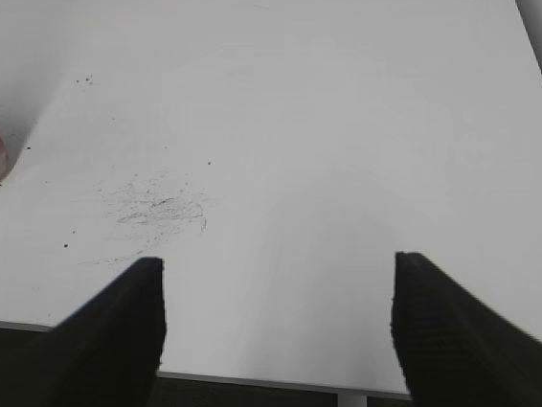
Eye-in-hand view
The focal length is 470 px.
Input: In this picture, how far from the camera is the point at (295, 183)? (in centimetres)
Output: 43.0 cm
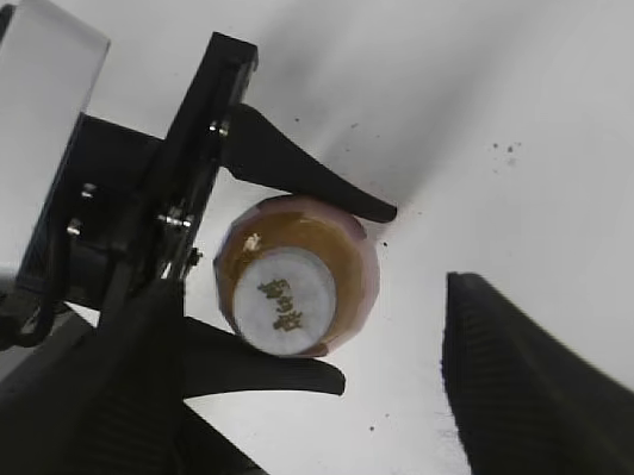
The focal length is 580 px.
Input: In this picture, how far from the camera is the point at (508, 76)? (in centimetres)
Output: 36.8 cm
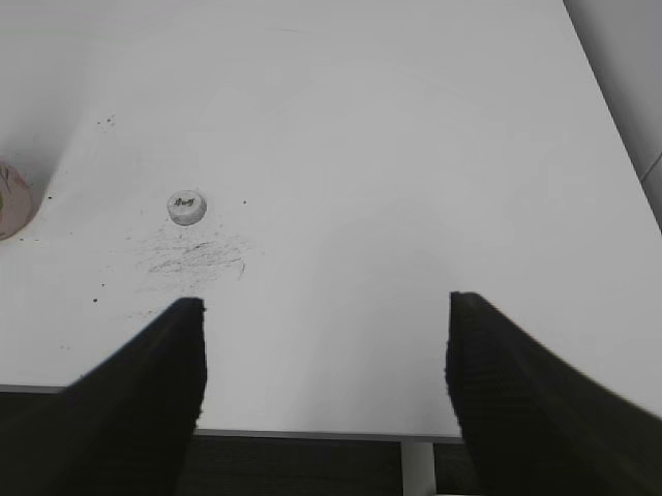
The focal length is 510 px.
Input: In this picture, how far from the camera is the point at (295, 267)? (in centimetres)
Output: 40.3 cm
